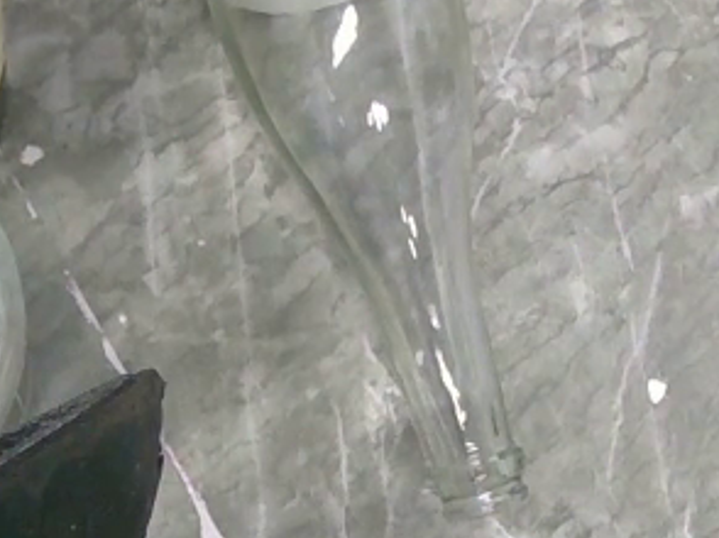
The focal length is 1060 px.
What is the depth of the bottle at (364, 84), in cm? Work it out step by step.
Actual size ≈ 8.2 cm
Edge pixels: (258, 113), (471, 56)
Apparent size = sqrt((471 - 258)^2 + (113 - 56)^2) = 220 px
Depth = focal length * actual size / apparent size = 1060 * 8.2 / 220 = 39.5 cm
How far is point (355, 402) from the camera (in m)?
0.374
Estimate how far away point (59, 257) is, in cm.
34.3
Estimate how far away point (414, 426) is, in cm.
38.1
